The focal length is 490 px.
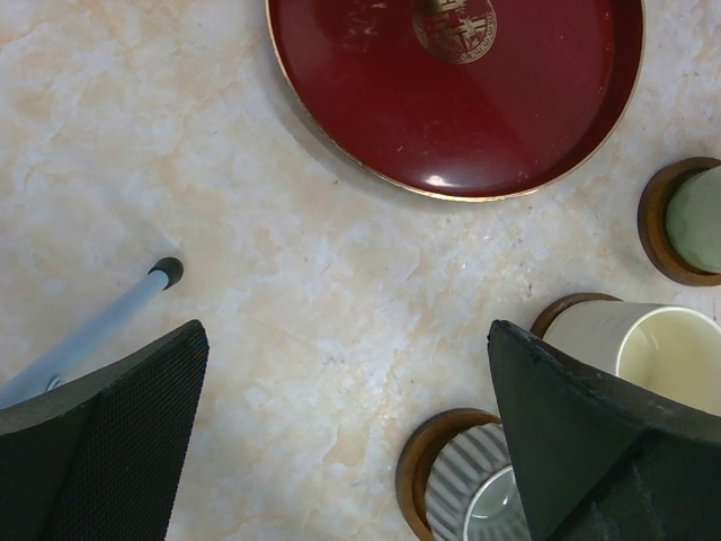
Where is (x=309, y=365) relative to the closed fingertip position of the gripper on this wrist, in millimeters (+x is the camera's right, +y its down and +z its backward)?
(-35, 52, -216)

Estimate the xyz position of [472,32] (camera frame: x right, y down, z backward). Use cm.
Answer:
(9.0, -19.3, -39.4)

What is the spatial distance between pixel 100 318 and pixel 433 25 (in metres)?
0.325

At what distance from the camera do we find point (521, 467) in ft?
0.405

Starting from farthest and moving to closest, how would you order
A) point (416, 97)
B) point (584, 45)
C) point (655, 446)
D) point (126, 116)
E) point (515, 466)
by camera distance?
point (584, 45), point (416, 97), point (126, 116), point (515, 466), point (655, 446)

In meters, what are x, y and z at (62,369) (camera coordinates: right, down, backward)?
(-0.133, 0.044, -0.211)

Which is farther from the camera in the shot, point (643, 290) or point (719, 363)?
point (643, 290)

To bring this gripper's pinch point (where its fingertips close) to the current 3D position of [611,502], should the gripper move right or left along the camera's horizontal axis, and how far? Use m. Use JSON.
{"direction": "right", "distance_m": 0.047}

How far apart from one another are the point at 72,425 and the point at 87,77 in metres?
0.357

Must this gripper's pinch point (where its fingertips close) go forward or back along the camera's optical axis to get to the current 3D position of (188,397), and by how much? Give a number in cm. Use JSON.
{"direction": "back", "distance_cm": 2.0}

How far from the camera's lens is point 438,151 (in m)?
0.384

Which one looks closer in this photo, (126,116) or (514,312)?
(126,116)

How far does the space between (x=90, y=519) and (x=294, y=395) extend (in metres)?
0.288

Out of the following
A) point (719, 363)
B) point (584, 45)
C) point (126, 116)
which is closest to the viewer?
point (719, 363)

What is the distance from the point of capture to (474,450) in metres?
0.318

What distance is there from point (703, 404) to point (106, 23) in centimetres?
50.1

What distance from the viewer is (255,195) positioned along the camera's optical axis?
364 millimetres

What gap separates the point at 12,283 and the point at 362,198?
259 millimetres

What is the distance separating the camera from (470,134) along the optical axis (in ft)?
1.276

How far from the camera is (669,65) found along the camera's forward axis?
0.426m

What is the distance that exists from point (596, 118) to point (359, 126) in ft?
0.651

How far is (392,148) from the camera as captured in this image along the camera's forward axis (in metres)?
0.377

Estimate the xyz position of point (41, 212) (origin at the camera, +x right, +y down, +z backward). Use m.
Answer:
(-0.229, -0.042, -0.339)

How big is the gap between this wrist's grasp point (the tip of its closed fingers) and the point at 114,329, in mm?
165

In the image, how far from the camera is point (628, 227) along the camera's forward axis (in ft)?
1.355

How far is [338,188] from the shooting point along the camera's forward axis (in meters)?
0.375

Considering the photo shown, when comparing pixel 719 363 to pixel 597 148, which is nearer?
pixel 719 363
